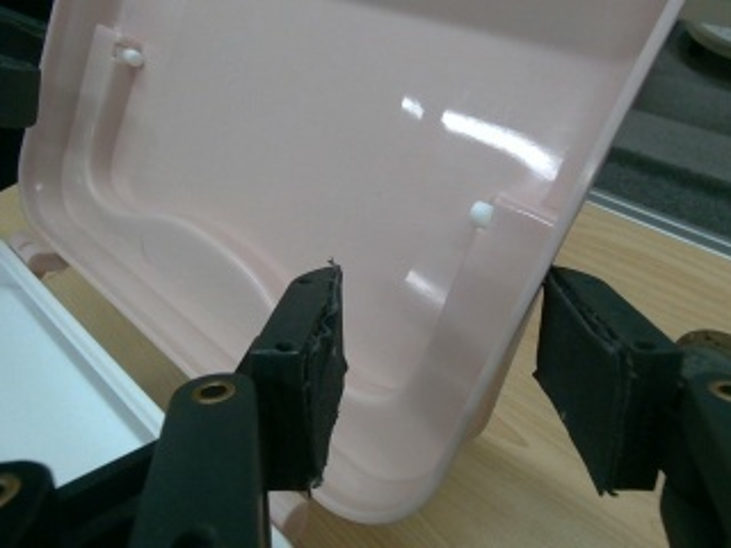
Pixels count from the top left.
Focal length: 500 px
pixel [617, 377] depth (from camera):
6.8 cm
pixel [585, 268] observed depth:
31.6 cm
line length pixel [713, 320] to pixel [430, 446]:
24.3 cm
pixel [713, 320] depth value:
27.7 cm
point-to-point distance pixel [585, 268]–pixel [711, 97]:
146.4 cm
